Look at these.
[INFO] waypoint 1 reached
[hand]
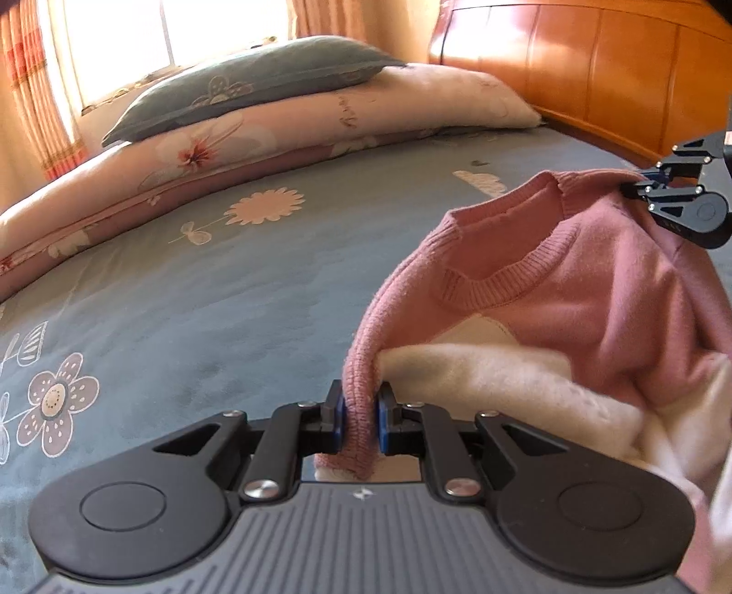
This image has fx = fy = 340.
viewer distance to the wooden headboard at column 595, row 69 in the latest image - 0.60 metres
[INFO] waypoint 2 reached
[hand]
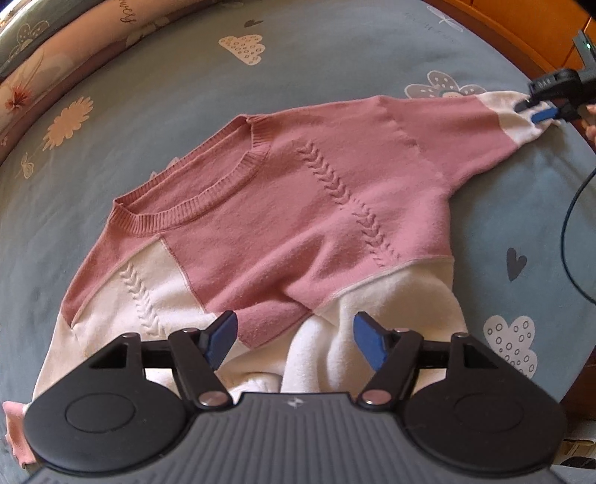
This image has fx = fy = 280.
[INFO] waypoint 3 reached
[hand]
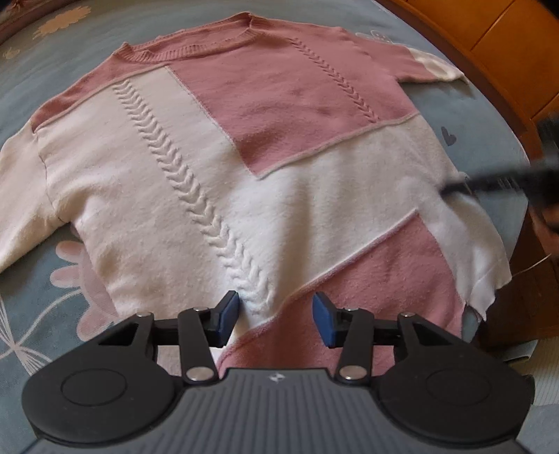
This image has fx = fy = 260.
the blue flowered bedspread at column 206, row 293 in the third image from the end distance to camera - 0.40 metres
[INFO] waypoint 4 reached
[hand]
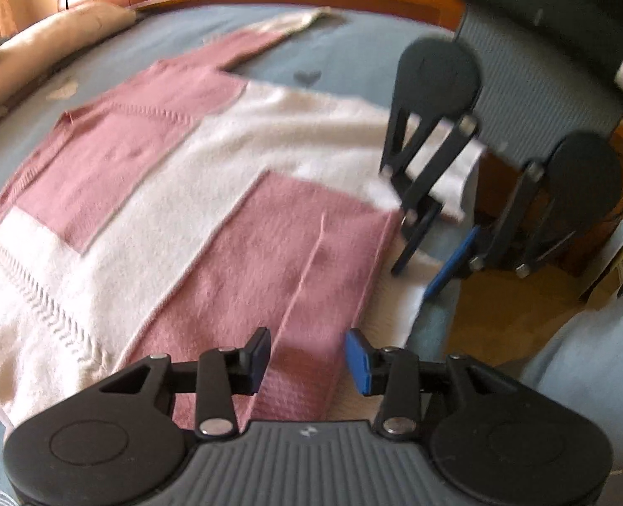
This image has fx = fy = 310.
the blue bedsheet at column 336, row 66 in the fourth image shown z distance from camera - 0.38 metres
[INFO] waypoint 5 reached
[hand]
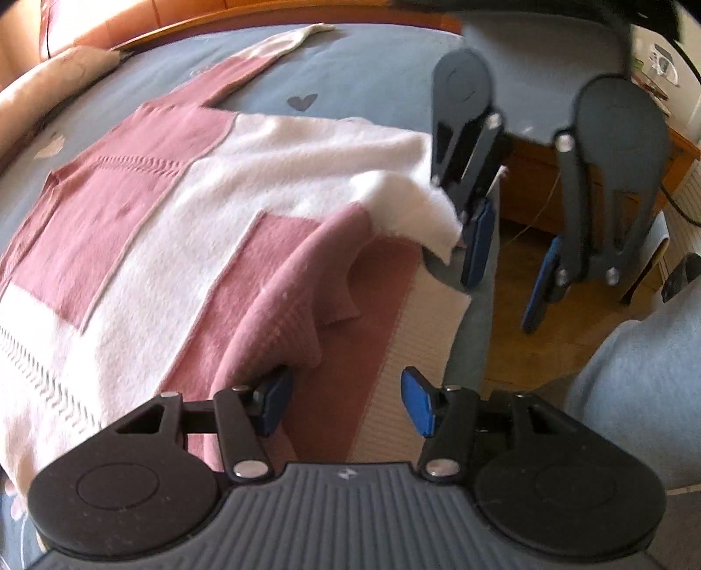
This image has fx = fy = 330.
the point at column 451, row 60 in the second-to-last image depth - 0.11 metres
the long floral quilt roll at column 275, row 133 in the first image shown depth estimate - 0.61 metres
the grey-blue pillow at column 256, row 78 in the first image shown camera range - 0.60 metres
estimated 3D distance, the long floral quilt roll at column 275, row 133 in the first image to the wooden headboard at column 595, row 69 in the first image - 0.88 metres
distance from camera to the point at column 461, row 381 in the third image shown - 0.05 metres
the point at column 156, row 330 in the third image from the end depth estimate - 0.09 metres
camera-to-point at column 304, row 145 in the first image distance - 0.66 metres
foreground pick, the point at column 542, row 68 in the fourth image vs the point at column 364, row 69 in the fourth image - the point at column 542, row 68 in the fourth image
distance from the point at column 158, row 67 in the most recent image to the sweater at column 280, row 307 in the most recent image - 0.75 metres
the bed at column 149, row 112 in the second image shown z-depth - 0.34 metres
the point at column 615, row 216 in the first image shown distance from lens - 0.21 metres
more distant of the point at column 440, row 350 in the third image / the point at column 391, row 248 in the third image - the point at column 391, row 248 in the third image
